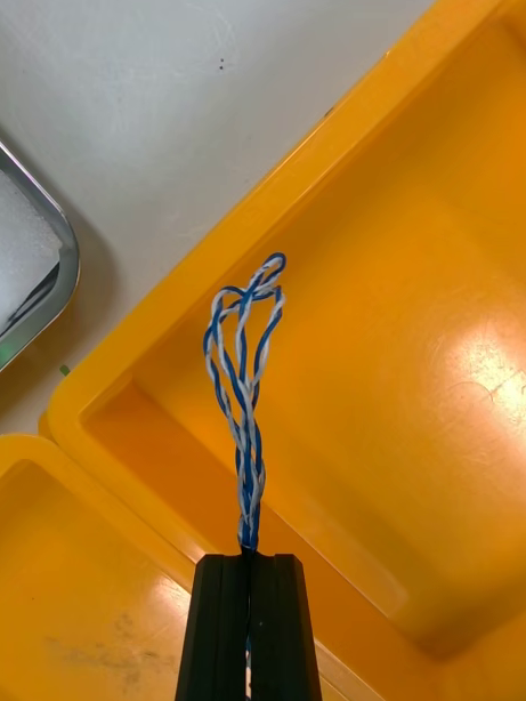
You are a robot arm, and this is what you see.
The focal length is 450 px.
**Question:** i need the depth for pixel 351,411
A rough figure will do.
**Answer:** Estimated at 27cm.

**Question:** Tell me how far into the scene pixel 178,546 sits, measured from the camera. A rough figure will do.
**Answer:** About 22cm from the camera.

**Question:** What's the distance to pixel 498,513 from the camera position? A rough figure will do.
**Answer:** Approximately 29cm.

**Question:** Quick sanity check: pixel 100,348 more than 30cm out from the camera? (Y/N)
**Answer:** N

